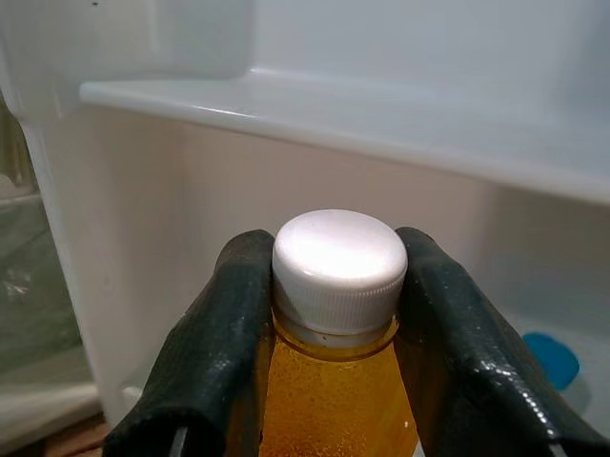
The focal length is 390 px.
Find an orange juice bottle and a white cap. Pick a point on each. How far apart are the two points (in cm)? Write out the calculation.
Orange juice bottle: pixel (337, 402), depth ≈ 8.5 cm
White cap: pixel (339, 261), depth ≈ 7.5 cm
Offset across the image ≈ 3.2 cm
Depth offset = 8.5 - 7.5 = 1.0 cm
Distance = sqrt(offset across the image^2 + depth offset^2) = sqrt(3.2^2 + 1.0^2) = 3.4 cm
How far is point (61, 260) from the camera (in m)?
0.231
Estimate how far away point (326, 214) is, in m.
0.089
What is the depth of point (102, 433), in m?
0.467
